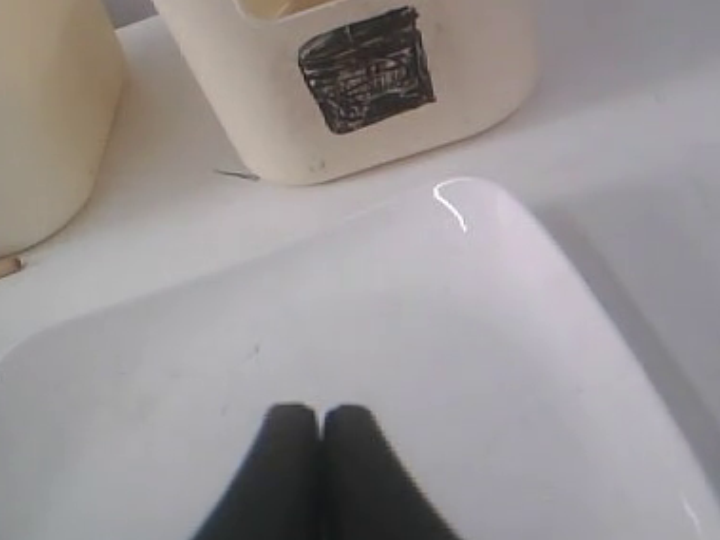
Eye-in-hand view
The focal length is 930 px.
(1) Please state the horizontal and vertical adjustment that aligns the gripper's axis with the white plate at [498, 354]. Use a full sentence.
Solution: The in-plane displacement from the gripper axis to the white plate at [498, 354] amounts to 7.0 cm right and 9.1 cm down.
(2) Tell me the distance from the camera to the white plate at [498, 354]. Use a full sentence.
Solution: Judging by eye, the white plate at [498, 354] is 34.1 cm from the camera.
